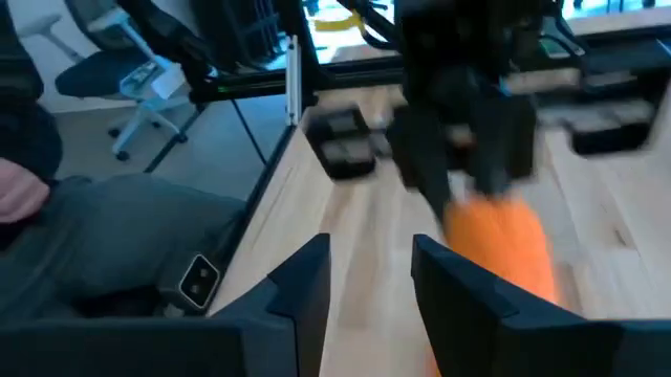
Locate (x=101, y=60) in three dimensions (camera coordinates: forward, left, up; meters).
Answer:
(2.074, 1.489, 0.799)

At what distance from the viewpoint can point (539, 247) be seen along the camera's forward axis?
0.461 feet

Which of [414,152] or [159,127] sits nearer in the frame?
[414,152]

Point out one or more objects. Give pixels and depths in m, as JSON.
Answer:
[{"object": "bandage", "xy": [501, 246], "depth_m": 0.135}]

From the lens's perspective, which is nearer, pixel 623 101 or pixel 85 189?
pixel 623 101

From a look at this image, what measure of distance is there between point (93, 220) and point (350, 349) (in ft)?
1.68

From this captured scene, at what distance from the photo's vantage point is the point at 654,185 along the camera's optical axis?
1.134 ft

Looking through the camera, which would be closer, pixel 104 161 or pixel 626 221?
pixel 626 221

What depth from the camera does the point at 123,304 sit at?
57.7 cm

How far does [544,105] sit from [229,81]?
66.8 centimetres

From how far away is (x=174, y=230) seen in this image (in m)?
0.60

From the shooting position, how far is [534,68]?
0.54 m

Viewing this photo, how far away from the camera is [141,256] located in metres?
0.57

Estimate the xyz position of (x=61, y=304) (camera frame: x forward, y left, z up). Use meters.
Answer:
(0.532, 0.445, -0.181)

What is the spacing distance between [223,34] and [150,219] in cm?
221.8

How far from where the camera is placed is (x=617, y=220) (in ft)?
1.07

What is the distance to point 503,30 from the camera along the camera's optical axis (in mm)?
168

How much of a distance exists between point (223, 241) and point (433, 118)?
314 mm
